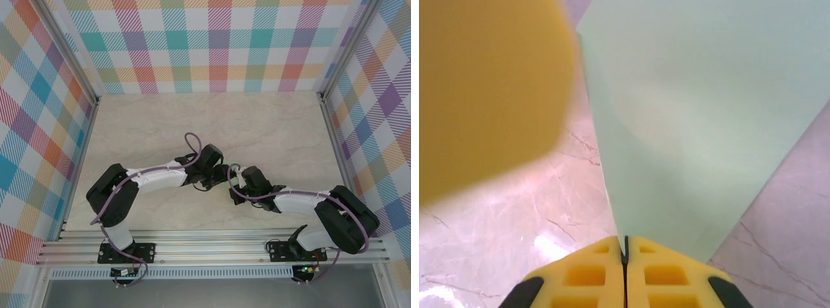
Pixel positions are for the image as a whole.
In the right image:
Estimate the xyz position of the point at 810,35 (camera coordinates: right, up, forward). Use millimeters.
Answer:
(72, 46, 96)

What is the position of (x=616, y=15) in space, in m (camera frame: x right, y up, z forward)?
(-0.002, 0.072, 0.130)

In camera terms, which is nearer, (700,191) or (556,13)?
(700,191)

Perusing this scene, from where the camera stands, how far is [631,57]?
123 mm

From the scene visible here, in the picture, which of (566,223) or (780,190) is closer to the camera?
(780,190)

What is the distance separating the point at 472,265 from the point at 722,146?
0.139m

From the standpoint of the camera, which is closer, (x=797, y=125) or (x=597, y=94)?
(x=797, y=125)

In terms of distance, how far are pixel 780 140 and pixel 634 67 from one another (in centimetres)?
7.0

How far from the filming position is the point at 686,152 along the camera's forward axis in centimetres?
10.5

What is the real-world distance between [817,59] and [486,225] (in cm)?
16.9

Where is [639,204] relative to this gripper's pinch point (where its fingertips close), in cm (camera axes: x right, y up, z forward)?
(0.6, 1.4, 1.5)

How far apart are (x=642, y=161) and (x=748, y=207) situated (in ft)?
0.150

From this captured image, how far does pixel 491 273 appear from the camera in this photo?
12.8 centimetres

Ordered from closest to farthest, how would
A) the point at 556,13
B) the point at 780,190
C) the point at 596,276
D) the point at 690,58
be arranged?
the point at 596,276
the point at 780,190
the point at 690,58
the point at 556,13

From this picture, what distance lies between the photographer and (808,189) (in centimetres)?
8.9

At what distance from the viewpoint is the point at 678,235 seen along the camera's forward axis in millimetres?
100

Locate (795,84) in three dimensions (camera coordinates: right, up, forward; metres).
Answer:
(0.066, 0.027, 0.095)

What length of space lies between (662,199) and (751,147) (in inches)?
1.58

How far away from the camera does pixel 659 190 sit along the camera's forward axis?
0.348 feet

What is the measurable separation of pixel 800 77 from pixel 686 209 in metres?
0.067

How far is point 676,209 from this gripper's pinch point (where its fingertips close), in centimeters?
2.6

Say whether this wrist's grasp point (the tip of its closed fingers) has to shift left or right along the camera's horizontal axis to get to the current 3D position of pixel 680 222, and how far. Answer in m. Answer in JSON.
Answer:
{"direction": "right", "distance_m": 0.022}

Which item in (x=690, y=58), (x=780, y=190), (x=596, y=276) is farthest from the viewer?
(x=690, y=58)

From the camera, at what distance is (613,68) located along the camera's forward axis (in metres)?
0.125

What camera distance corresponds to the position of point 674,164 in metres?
0.106

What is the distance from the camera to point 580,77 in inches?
5.18

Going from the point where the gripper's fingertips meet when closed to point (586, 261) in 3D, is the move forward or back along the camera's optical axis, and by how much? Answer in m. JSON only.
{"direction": "back", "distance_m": 0.022}
